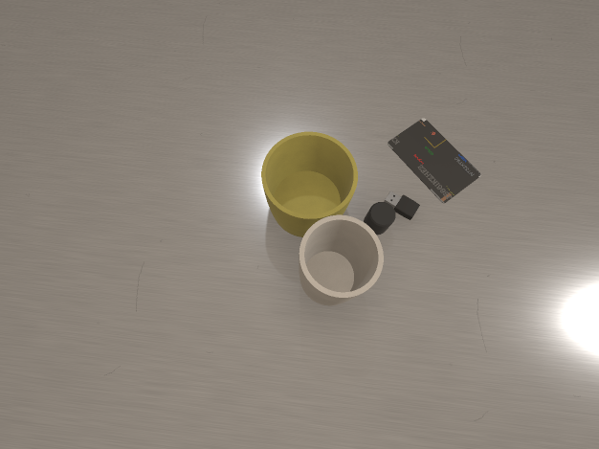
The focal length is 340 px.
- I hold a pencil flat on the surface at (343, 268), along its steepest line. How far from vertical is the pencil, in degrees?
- 90 deg.
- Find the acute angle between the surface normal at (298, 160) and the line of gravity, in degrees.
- 86 deg.
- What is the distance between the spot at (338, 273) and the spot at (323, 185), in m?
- 0.087 m.
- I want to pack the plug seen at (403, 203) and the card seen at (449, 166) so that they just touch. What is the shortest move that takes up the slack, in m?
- 0.023 m.
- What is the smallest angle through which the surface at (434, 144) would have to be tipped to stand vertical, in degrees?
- 90 deg.
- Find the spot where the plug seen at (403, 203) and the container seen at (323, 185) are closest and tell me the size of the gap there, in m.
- 0.040 m.
